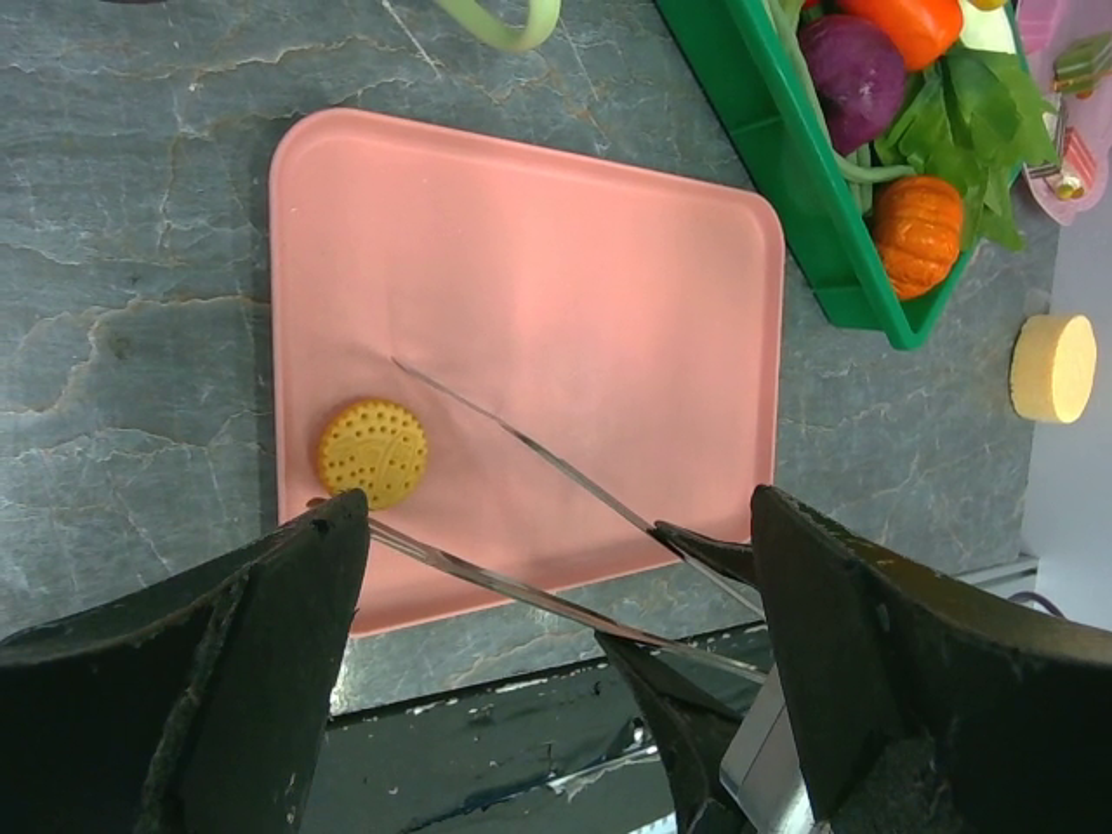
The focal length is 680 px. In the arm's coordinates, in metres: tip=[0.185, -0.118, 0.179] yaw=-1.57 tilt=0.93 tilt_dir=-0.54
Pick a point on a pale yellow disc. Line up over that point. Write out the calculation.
Pale yellow disc: at (372, 450)
Where the gripper would land: (338, 434)
Offset right in the image ≈ 0.014 m
Offset up in the image ≈ -0.008 m
Image right, in the arm's axes = (cos(yaw), sin(yaw)) = (cos(-1.57), sin(-1.57)) = (0.001, -1.000)
Image up, in the arm's axes = (-sin(yaw), cos(yaw)) = (1.000, 0.001)
Move = offset right × image right + offset up × image up = 0.014 × (0.001, -1.000) + (-0.008) × (1.000, 0.001) = (-0.008, -0.014) m
Goal = tip + move = (0.185, -0.118) + (-0.008, -0.014) = (0.177, -0.132) m
Distance to move = √((-0.008)² + (-0.014)²) = 0.016 m
Lined up to begin with (within 0.02 m)? 0.016 < 0.02, so yes
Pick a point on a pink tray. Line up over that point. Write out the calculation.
Pink tray: at (596, 299)
Where the gripper would land: (338, 434)
Offset right in the image ≈ 0.142 m
Offset up in the image ≈ 0.061 m
Image right, in the arm's axes = (cos(yaw), sin(yaw)) = (cos(-1.57), sin(-1.57)) = (0.001, -1.000)
Image up, in the arm's axes = (-sin(yaw), cos(yaw)) = (1.000, 0.001)
Move = offset right × image right + offset up × image up = 0.142 × (0.001, -1.000) + 0.061 × (1.000, 0.001) = (0.061, -0.142) m
Goal = tip + move = (0.185, -0.118) + (0.061, -0.142) = (0.246, -0.260) m
Distance to move = √(0.061² + (-0.142)²) = 0.155 m
Lined up to begin with (within 0.02 m)? 0.155 ≥ 0.02, so no
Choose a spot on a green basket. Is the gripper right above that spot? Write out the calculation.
Green basket: at (727, 39)
Where the gripper would land: (338, 434)
Offset right in the image ≈ 0.200 m
Offset up in the image ≈ 0.196 m
Image right, in the arm's axes = (cos(yaw), sin(yaw)) = (cos(-1.57), sin(-1.57)) = (0.001, -1.000)
Image up, in the arm's axes = (-sin(yaw), cos(yaw)) = (1.000, 0.001)
Move = offset right × image right + offset up × image up = 0.200 × (0.001, -1.000) + 0.196 × (1.000, 0.001) = (0.196, -0.200) m
Goal = tip + move = (0.185, -0.118) + (0.196, -0.200) = (0.381, -0.318) m
Distance to move = √(0.196² + (-0.200)²) = 0.280 m
Lined up (within 0.02 m)? 0.280 ≥ 0.02, so no
